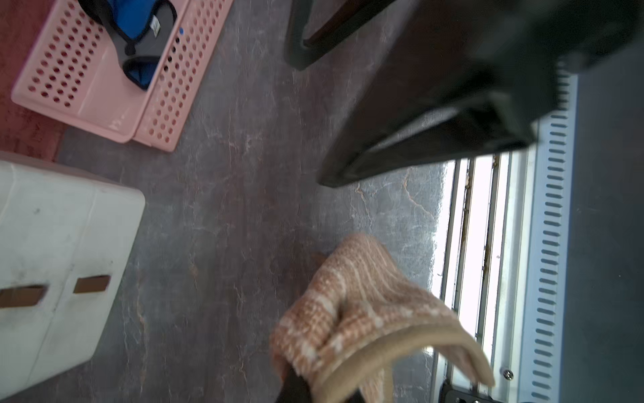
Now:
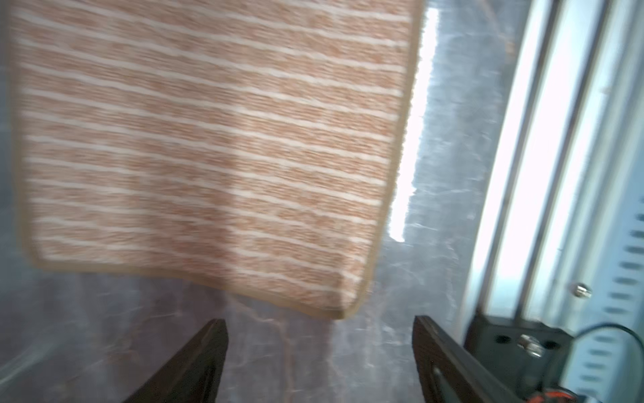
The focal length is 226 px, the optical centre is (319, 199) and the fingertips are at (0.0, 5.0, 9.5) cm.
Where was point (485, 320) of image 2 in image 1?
[451, 386]
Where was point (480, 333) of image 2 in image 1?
[445, 394]
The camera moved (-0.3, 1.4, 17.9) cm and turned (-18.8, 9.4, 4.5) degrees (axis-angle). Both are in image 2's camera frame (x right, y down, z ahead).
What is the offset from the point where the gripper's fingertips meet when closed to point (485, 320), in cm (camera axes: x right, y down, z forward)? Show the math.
Match in image 1: (451, 386)
Lens distortion: small
Corrected for the turn = (451, 386) rotated by (18.8, -9.4, -4.5) degrees = (397, 270)
Shift in x = 397 - 485 = -88 px
Pixels from centre = 397 - 319 = 78 px
Depth = (focal length × move right - pixels from centre × move ahead) / shift = (226 × (-0.3) - 78 × 17.9) / (-88) = (-67.8 - 1396.2) / (-88) = -1464 / (-88) = 16.6 cm
Right of the camera ≈ 12.2 cm
Down from the camera ≈ 8.3 cm
Offset = (right, down, depth) - fingertips = (12.2, 8.3, 16.6) - (0.0, 5.0, 9.5) = (12.2, 3.3, 7.1) cm
If I closed now, would that point be between the fingertips? no
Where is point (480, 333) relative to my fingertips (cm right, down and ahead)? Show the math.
Match in image 1: (445, 394)
Lens distortion: small
Corrected for the turn = (445, 394) rotated by (18.8, -9.4, -4.5) degrees = (392, 276)
Shift in x = 392 - 480 = -88 px
Pixels from centre = 392 - 319 = 73 px
Depth = (focal length × move right - pixels from centre × move ahead) / shift = (226 × (-0.3) - 73 × 17.9) / (-88) = (-67.8 - 1306.7) / (-88) = -1374.5 / (-88) = 15.6 cm
Right of the camera ≈ 11.1 cm
Down from the camera ≈ 8.6 cm
Offset = (right, down, depth) - fingertips = (11.1, 8.6, 15.6) - (0.0, 5.0, 9.5) = (11.1, 3.6, 6.1) cm
If I closed now, would that point be between the fingertips? no
